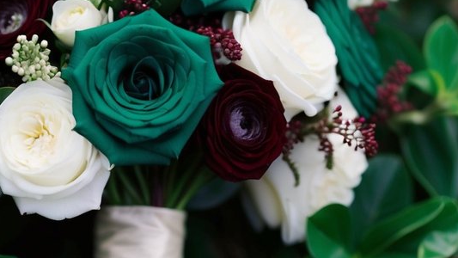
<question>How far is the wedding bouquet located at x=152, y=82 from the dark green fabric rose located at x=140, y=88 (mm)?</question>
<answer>9 millimetres</answer>
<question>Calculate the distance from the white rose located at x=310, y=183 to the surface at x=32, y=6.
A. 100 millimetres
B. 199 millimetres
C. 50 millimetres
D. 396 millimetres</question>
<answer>B</answer>
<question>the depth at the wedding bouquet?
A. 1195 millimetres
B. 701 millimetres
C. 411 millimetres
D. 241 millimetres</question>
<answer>B</answer>
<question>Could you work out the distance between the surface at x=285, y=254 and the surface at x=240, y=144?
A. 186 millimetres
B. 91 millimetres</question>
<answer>A</answer>
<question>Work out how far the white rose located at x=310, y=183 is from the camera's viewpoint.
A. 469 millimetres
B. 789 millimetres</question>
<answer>B</answer>
